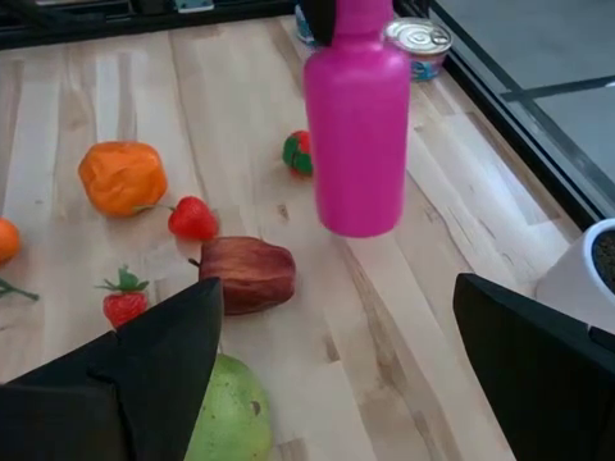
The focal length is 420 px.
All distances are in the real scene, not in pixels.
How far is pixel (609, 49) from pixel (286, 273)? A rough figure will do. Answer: ~276 centimetres
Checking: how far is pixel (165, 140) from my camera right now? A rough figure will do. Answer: ~46 centimetres
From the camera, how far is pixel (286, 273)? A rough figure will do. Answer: ~32 centimetres
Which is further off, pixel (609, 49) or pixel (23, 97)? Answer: Pixel (609, 49)
